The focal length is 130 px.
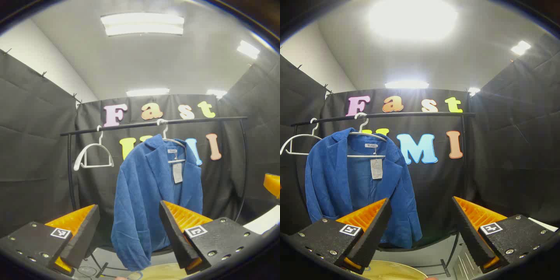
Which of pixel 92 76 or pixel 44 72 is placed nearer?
pixel 44 72

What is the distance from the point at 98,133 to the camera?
4.331 ft

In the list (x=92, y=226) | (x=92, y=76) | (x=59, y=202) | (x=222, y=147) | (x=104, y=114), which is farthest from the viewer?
(x=92, y=76)

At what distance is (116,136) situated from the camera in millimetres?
1306

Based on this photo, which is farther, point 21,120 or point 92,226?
point 21,120

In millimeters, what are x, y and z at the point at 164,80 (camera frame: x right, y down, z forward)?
(625, -1606, 2647)

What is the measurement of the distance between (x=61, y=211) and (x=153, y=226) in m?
1.004

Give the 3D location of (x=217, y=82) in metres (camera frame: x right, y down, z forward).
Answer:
(2.029, -1.608, 2.373)

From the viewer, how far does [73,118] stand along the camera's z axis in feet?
4.525

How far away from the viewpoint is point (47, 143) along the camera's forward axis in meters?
0.911

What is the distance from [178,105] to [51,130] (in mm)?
1392

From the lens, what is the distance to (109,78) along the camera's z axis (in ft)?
8.402

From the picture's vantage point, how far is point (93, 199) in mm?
1058

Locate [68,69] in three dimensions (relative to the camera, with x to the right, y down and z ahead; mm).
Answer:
(-1281, -1517, 1684)

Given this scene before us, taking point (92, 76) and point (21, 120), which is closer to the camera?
point (21, 120)

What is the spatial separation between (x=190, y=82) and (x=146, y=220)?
3.203m

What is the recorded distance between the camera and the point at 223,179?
0.960m

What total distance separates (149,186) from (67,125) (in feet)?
4.127

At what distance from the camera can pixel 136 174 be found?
38.3 centimetres

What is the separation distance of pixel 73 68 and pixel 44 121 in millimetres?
1870

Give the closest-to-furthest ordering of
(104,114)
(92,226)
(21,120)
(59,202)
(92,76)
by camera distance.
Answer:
(92,226)
(21,120)
(59,202)
(104,114)
(92,76)

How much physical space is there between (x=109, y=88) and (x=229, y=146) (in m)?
3.021

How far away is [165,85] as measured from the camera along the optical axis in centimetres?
280.5
